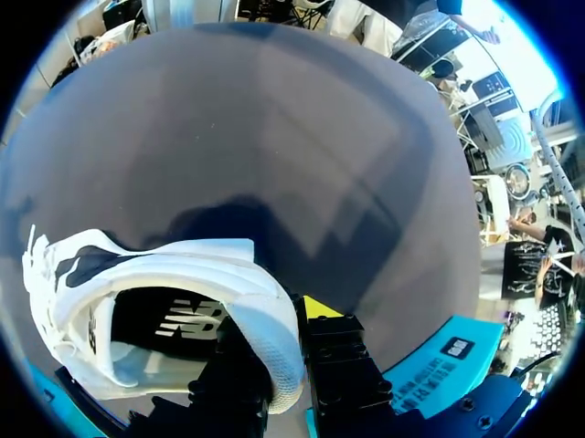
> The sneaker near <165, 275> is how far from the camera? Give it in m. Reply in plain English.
Its depth is about 0.069 m.
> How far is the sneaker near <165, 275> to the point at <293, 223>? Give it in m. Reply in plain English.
Estimated: 0.134 m.
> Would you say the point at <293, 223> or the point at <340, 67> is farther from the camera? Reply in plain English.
The point at <340, 67>, by depth.
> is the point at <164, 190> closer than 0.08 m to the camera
no
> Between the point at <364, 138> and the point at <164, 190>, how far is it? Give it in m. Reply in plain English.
Straight line: 0.248 m.
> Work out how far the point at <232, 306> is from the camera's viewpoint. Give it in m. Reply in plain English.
Its depth is about 0.069 m.
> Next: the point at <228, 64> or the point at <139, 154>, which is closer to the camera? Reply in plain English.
The point at <139, 154> is the nearer one.
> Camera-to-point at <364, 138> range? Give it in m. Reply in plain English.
About 0.231 m.
